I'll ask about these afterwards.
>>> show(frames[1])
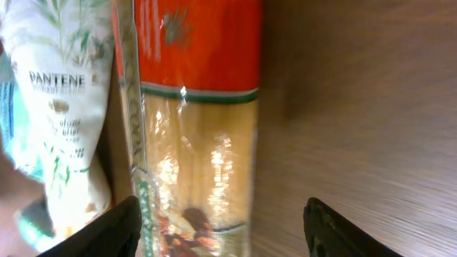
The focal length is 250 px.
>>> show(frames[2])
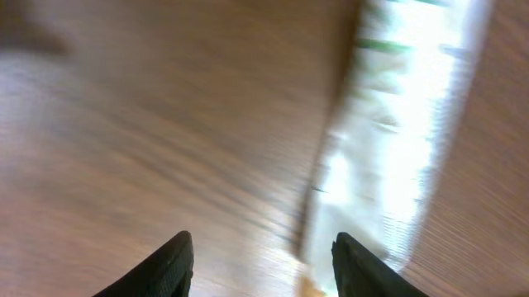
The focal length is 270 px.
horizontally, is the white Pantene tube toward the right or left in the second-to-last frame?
left

